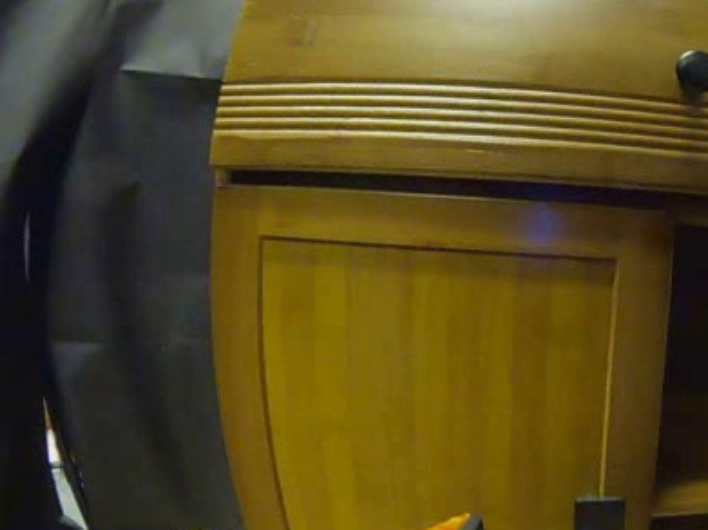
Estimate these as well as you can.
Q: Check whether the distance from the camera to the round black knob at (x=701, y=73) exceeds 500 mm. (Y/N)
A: N.
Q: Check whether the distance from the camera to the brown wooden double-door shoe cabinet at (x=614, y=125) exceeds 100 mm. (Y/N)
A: Y.
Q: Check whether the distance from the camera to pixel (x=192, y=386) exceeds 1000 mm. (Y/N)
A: N.
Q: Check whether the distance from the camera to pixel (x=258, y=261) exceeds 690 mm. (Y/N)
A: N.
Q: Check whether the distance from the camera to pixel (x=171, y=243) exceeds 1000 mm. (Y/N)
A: N.
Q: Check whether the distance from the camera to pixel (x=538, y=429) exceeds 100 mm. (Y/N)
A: Y.
